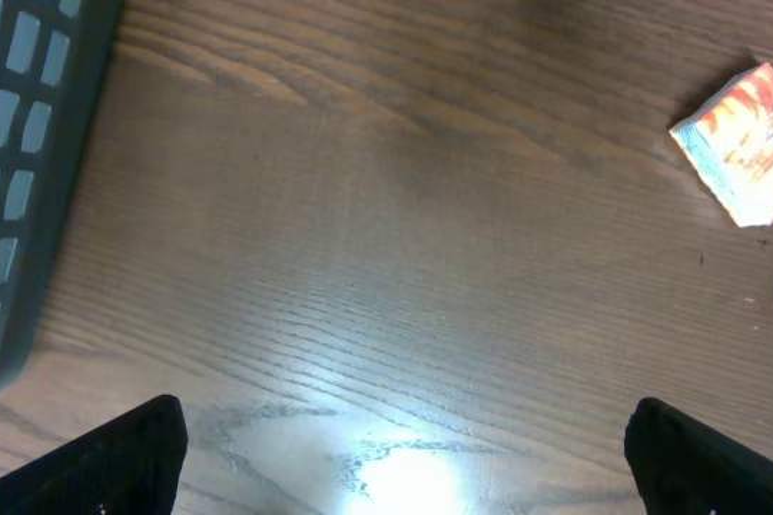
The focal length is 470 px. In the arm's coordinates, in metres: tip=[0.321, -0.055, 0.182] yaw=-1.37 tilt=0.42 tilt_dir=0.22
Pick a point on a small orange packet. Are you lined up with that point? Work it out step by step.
Small orange packet: pixel (763, 156)
Where the gripper would land: (403, 300)
Gap right in the image ≈ 0.196 m
Gap up in the image ≈ 0.086 m
Image right, in the arm's axes = (cos(yaw), sin(yaw)) = (cos(-1.37), sin(-1.37)) = (0.199, -0.980)
Image up, in the arm's axes = (-sin(yaw), cos(yaw)) = (0.980, 0.199)
Move = gap right · image right + gap up · image up = 0.196 · (0.199, -0.980) + 0.086 · (0.980, 0.199) = (0.123, -0.175) m
New position = tip + move = (0.321, -0.055) + (0.123, -0.175) = (0.444, -0.230) m
Length of the move = √(0.123² + (-0.175)²) = 0.214 m
Lined up (within 0.02 m)? 0.214 ≥ 0.02, so no
